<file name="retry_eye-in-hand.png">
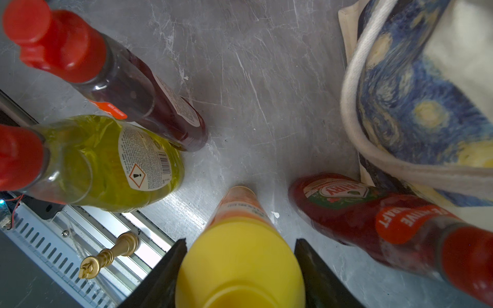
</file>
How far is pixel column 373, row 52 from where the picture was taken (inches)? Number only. 6.8
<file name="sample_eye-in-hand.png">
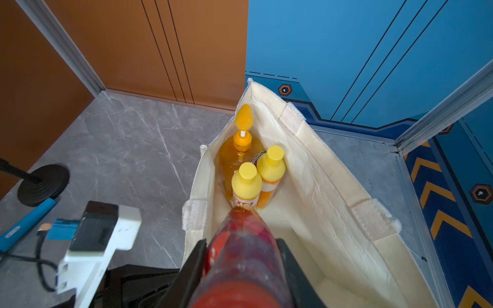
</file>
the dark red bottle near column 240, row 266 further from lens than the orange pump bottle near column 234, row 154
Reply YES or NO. NO
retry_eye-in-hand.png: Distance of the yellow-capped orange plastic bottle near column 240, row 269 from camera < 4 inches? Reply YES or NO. YES
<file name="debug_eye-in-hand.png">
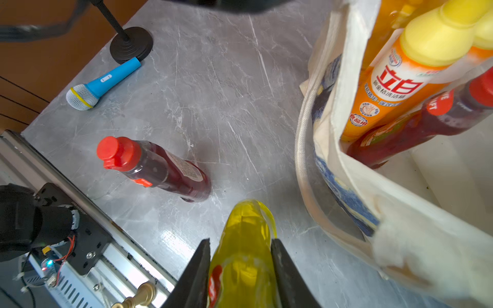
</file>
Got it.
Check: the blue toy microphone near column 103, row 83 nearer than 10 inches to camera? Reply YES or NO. NO
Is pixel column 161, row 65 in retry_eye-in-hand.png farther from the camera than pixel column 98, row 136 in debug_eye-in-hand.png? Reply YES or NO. NO
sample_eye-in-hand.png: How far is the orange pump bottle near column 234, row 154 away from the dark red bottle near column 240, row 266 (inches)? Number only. 10.9
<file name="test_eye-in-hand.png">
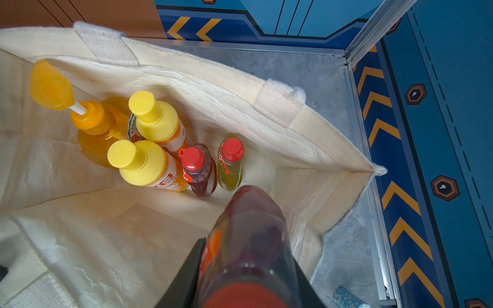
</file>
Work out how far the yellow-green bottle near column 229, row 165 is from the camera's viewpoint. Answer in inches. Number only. 9.5
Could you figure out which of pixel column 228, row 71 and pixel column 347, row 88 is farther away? pixel column 347, row 88
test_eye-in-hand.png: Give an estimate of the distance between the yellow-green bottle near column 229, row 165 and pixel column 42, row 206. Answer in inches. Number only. 8.4
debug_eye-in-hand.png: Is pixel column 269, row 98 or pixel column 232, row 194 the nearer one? pixel column 232, row 194
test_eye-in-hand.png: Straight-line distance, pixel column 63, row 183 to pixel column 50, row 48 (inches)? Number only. 5.8
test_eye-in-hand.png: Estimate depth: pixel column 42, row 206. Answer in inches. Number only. 7.4
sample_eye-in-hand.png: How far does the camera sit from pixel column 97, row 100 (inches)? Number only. 26.6
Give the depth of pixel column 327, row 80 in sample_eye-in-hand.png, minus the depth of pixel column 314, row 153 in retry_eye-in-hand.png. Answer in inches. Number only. 9.4
